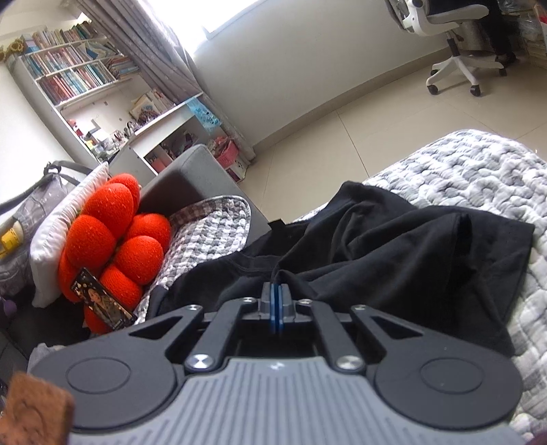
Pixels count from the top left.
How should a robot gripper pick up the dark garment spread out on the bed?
Pinch a raised fold of the fabric and lift it slowly so that it doesn't snag or drag the bedding.
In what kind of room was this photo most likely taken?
It looks like a bedroom with a light tiled floor.
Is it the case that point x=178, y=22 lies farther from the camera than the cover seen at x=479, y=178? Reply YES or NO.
YES
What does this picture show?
A tilted view of a room shows dark clothing spread on a bed with a black-and-white patterned cover, a puffy red cushion to the left, shelves of books, an office chair in the background, and black gripper parts in the foreground.
